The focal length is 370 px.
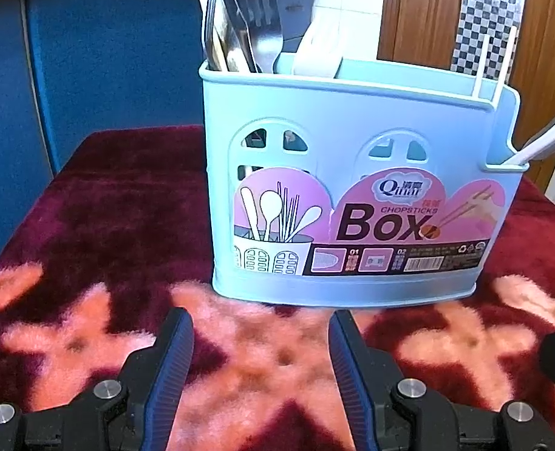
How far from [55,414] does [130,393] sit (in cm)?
2.1

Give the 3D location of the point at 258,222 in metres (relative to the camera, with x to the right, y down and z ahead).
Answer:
(-0.010, -0.001, 0.194)

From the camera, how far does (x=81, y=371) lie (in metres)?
0.169

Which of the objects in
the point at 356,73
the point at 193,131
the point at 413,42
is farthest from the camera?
the point at 413,42

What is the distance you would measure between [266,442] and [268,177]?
0.126 m

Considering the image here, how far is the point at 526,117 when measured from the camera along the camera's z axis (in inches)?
48.59

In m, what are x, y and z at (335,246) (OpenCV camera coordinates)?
(0.032, 0.012, 0.205)

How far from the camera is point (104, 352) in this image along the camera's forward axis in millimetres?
183

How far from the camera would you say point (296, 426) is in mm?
159

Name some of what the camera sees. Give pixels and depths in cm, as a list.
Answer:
- red floral cloth (84, 244): 26.0 cm
- light blue utensil box (357, 183): 18.1 cm

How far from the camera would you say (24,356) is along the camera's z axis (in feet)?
0.550

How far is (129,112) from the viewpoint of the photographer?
27.23 inches

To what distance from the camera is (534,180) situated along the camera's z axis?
1346 millimetres

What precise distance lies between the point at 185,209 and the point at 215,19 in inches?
6.55

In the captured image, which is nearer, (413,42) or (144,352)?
(144,352)

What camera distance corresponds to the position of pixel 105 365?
0.176m

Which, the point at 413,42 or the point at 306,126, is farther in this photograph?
the point at 413,42

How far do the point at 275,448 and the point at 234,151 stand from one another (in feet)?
0.459
